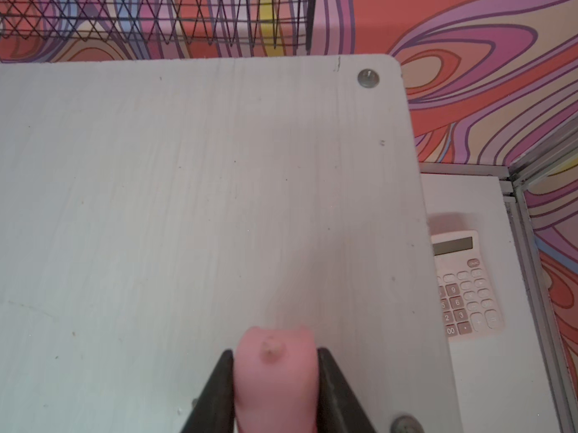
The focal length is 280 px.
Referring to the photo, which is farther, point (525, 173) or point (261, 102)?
point (525, 173)

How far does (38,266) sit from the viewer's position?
13.3 cm

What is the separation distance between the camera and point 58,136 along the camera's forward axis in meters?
0.162

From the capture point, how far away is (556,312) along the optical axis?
48.4 centimetres

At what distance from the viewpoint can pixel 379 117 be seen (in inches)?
6.32

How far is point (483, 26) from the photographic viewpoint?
1.093 feet

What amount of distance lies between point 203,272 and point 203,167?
54mm

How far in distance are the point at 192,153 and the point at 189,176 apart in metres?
0.014

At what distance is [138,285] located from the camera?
0.420 ft

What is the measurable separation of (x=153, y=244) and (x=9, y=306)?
7.0 centimetres

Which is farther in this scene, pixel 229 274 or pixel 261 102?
pixel 261 102

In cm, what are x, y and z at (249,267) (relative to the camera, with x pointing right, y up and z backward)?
(-1.9, -2.2, -13.0)

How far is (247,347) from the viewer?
0.279ft

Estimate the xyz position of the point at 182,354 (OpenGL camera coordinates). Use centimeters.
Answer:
(-4.4, -5.3, -11.6)

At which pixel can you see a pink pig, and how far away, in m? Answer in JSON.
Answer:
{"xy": [274, 372], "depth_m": 0.081}

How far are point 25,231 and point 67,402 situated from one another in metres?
0.084

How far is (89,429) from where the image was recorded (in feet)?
0.353

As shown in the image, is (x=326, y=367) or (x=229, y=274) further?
(x=229, y=274)
